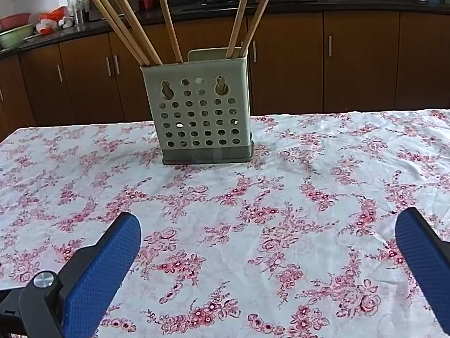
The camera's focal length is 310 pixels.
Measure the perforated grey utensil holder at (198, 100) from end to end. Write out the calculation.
Physical span ≈ 15.9 cm
Edge pixels: (193, 50), (201, 163)
Span in the image = sqrt((201 - 193)^2 + (163 - 50)^2) = 113 px
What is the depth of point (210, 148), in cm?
41.7
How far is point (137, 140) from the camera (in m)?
0.491
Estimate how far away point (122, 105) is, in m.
1.664
